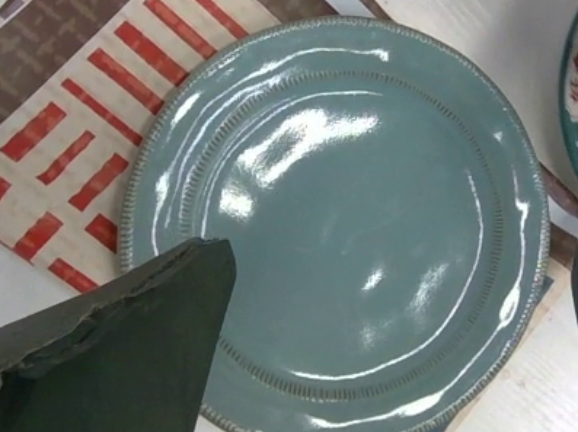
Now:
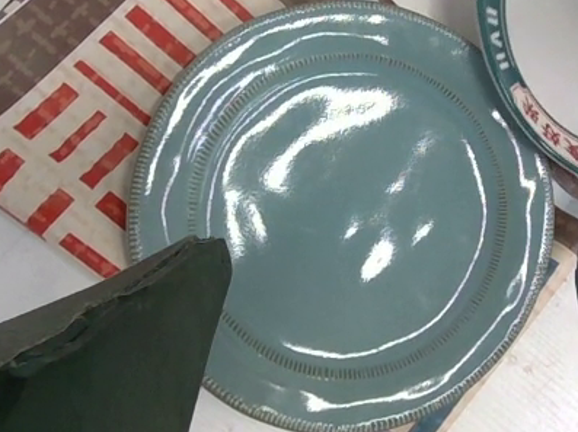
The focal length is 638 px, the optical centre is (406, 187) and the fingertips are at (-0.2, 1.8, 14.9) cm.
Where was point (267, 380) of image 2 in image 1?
[261, 403]
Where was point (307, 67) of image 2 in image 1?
[303, 85]
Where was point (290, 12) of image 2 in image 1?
[285, 28]
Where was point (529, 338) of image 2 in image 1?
[523, 353]
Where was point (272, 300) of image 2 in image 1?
[267, 322]
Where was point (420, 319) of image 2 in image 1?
[416, 338]
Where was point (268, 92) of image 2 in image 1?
[263, 110]
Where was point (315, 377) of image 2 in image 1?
[309, 399]
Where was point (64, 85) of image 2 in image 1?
[51, 104]
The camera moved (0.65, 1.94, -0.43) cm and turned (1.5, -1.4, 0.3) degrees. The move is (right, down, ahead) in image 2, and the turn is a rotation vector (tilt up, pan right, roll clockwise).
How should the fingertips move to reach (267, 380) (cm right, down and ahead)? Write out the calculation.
Match in image 1: (261, 403)
Lens distortion: small
With the camera's turn undone = (261, 403) rotated by (-1.5, 1.4, -0.3) degrees = (277, 421)
Disparity in y = 421 - 380 = 41 px
Pixels from centre = 421 - 187 = 234 px
Depth = (focal length × move down - pixels from centre × move ahead) / disparity = (638 × 1.94 - 234 × (-0.43)) / 41 = (1237.72 - (-100.62)) / 41 = 1338.34 / 41 = 32.6 cm
Right of the camera = (x - centre x) × depth / focal length = (267 - 406) × 32.6 / 638 = -7.1 cm
Down from the camera = (y - centre y) × depth / focal length = (380 - 187) × 32.6 / 638 = 9.9 cm
From the fingertips = (right, down, depth) - fingertips = (-7.1, 9.9, 32.6) - (-0.2, 1.8, 14.9) = (-6.9, 8.1, 17.7) cm
Would closing now pinch that exact spot? no
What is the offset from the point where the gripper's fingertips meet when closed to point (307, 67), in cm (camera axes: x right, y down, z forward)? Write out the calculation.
Match in image 1: (303, 85)
Lens distortion: small
With the camera's turn undone = (303, 85) rotated by (-1.5, 1.4, -0.3) degrees = (319, 103)
Disparity in y = 103 - 67 = 36 px
Pixels from centre = 103 - 187 = -84 px
Depth = (focal length × move down - pixels from centre × move ahead) / disparity = (638 × 1.94 - (-84) × (-0.43)) / 36 = (1237.72 - 36.12) / 36 = 1201.6 / 36 = 33.4 cm
Right of the camera = (x - centre x) × depth / focal length = (307 - 406) × 33.4 / 638 = -5.2 cm
Down from the camera = (y - centre y) × depth / focal length = (67 - 187) × 33.4 / 638 = -6.3 cm
From the fingertips = (right, down, depth) - fingertips = (-5.2, -6.3, 33.4) - (-0.2, 1.8, 14.9) = (-5.0, -8.1, 18.5) cm
Would closing now pinch that exact spot? no
